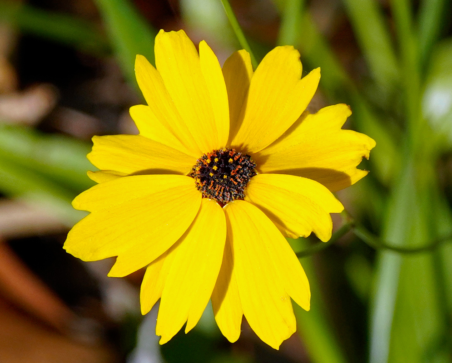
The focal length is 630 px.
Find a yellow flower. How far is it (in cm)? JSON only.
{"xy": [219, 187], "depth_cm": 9.4}
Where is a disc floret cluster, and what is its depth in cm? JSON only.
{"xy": [223, 174], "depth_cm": 9.2}
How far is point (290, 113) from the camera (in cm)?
8.7
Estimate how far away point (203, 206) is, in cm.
9.4
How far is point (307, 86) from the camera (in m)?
0.087
